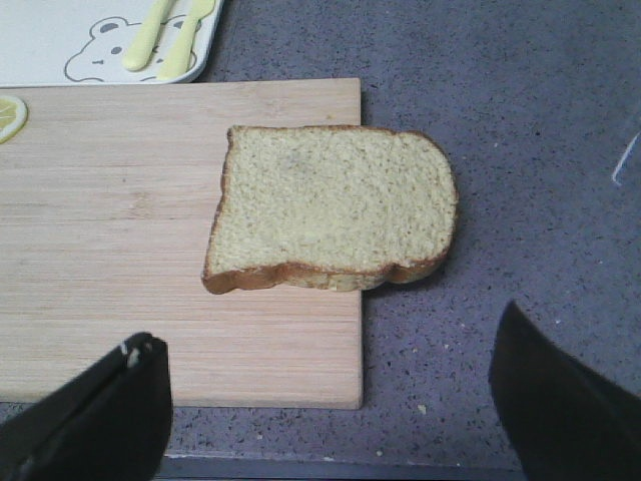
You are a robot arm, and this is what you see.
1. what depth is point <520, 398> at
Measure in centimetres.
9.9 cm.
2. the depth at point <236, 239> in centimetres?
27.8 cm.
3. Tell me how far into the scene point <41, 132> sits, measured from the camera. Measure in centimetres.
36.4 cm.
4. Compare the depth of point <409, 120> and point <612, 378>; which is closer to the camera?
Point <612, 378>.
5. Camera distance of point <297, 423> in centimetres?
25.2 cm.
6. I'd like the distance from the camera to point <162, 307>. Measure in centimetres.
27.7 cm.
